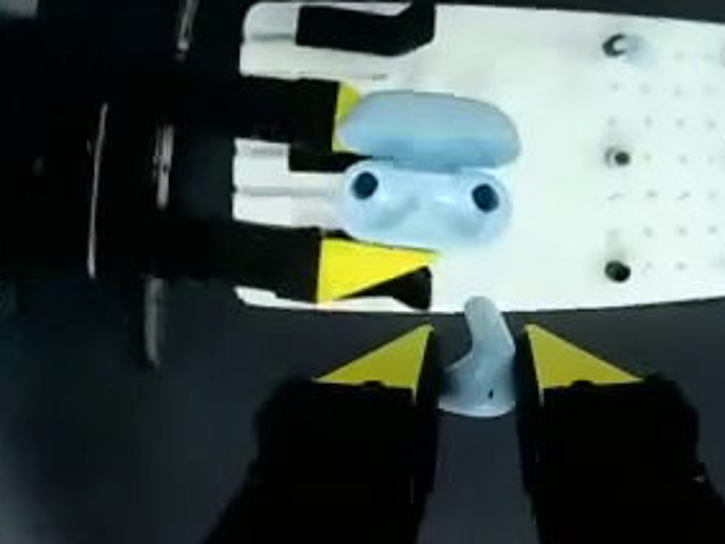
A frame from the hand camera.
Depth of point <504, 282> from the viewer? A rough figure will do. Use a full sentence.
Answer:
From the lens, point <504, 282> is about 0.27 meters away.
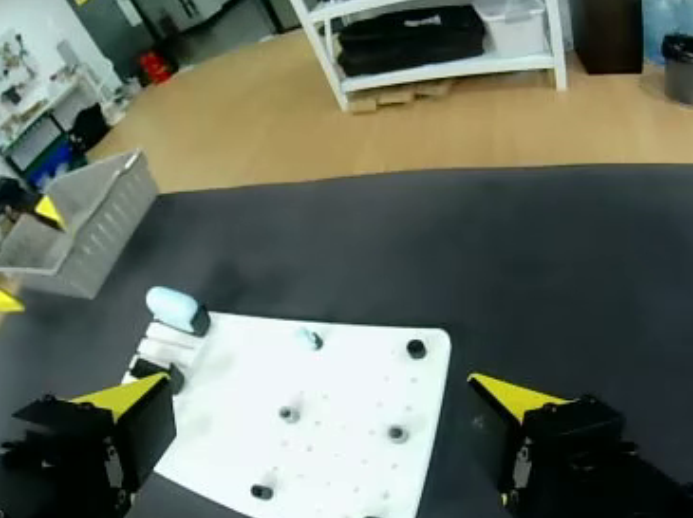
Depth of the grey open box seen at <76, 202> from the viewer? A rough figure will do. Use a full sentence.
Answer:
From the lens, the grey open box seen at <76, 202> is about 0.68 meters away.
